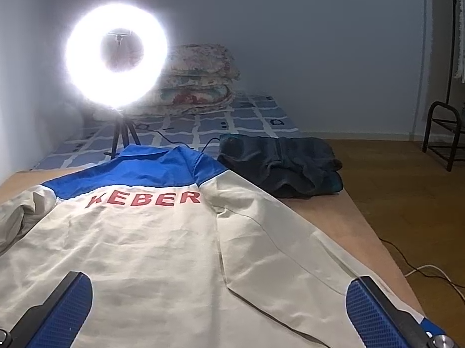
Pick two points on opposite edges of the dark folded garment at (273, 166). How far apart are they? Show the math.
Real size ≈ 26.6 cm
Edges: (223, 164), (340, 169)
Size in the image = √((340 - 223)² + (169 - 164)²) = 117 px
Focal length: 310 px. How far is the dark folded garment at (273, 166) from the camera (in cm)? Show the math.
Depth = focal length × real size / size in the image = 310 × 26.6 / 117 = 70.5 cm
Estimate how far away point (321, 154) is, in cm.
67.7
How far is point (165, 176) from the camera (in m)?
0.713
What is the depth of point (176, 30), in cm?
164.2
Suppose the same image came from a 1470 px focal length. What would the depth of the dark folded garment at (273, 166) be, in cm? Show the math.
Depth = focal length × real size / size in the image = 1470 × 26.6 / 117 = 334.2 cm
